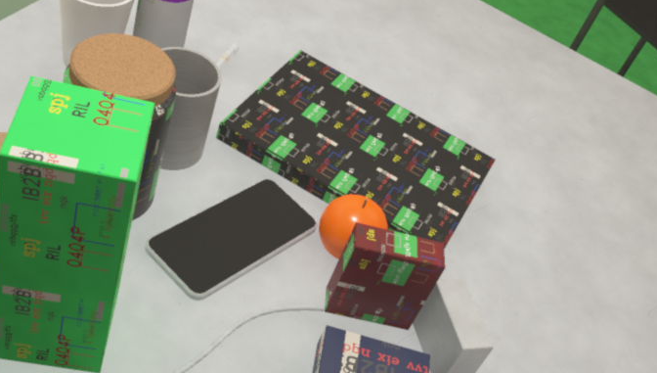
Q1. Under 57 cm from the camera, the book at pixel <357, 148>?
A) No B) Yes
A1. A)

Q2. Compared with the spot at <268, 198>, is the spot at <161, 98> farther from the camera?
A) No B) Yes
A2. A)

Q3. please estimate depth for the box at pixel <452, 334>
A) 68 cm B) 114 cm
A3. A)

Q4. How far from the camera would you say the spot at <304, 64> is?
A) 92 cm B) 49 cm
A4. A)

